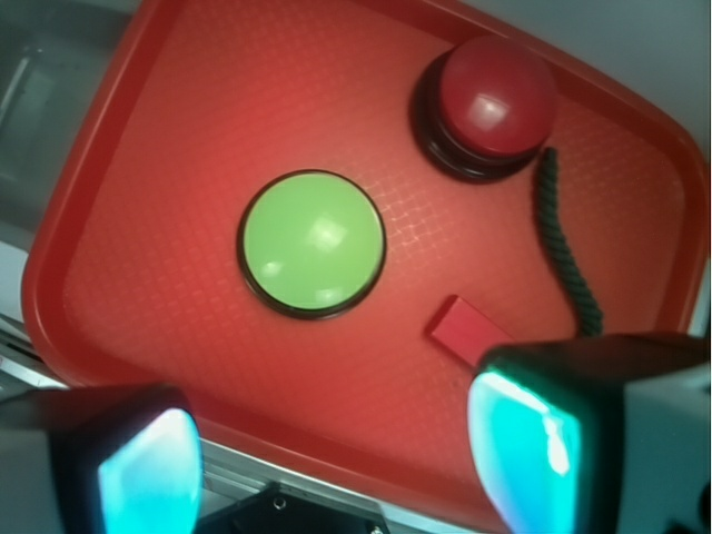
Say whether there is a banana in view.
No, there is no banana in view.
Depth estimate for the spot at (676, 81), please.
About 8.9 inches from the camera.
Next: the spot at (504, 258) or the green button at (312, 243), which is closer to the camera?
Should be the green button at (312, 243).
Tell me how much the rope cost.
Can't tell from the photo.
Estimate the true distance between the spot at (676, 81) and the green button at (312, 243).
I get 11.1 inches.
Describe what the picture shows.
A red tray holds a green dome button, a red dome button, a short dark rope and a small red block, with two gripper fingers at the bottom of the view.
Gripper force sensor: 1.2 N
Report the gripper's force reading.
1.2 N
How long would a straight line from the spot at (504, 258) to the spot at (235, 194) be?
It comes to 6.7 inches.
